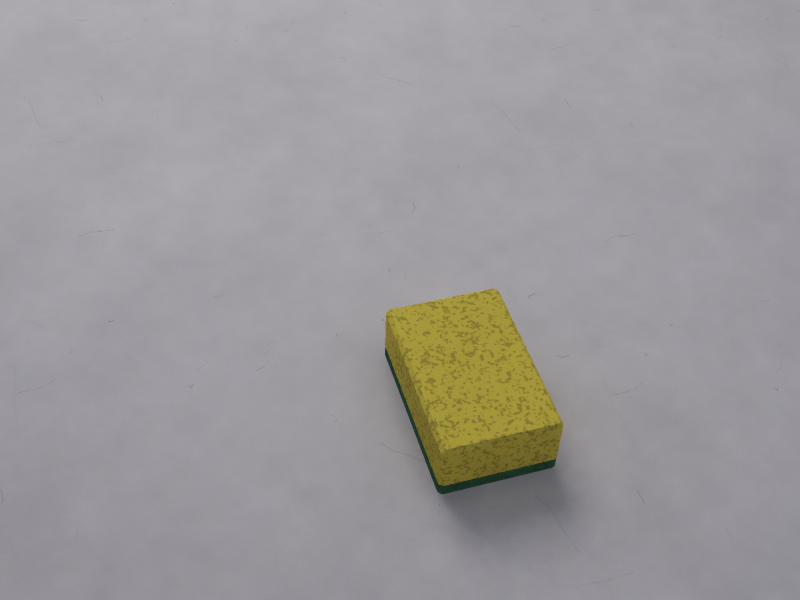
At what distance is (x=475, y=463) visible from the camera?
54.9 centimetres

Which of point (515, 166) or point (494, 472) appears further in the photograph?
point (515, 166)

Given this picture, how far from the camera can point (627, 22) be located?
0.84 metres

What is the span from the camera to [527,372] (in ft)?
1.87

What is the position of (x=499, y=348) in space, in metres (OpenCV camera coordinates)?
(0.049, 0.024, 0.579)

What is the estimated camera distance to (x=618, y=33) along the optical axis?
0.83m

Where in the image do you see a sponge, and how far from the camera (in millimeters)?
[471, 390], 561 millimeters

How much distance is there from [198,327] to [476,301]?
150 mm

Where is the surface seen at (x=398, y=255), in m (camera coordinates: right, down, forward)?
(-0.001, -0.025, 0.670)

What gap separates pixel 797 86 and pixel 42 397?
0.53 meters

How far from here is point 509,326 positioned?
0.59 meters

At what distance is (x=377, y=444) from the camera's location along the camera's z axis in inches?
22.84

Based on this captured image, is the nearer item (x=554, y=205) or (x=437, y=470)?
(x=437, y=470)

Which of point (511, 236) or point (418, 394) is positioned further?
point (511, 236)

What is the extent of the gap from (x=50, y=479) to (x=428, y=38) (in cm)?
41.4

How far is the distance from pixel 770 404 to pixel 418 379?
0.613 ft

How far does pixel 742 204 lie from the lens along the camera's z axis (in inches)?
27.88

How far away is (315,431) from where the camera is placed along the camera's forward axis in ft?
1.92
